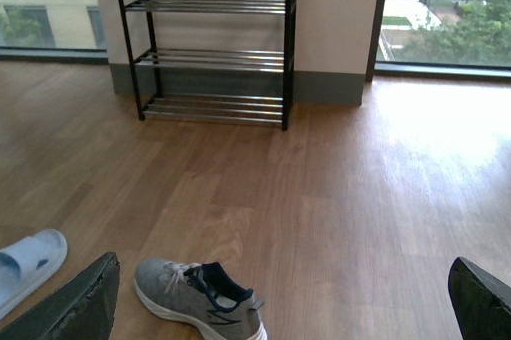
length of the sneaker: 25.8cm
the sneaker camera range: 60.5cm
